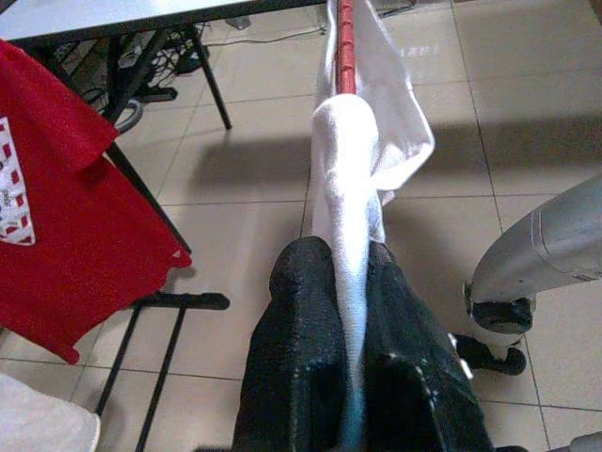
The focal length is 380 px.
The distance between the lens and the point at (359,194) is 8.0 centimetres.
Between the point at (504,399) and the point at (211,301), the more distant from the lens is the point at (211,301).
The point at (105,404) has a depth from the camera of 100.0 centimetres.
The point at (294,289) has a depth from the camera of 6.8 centimetres.
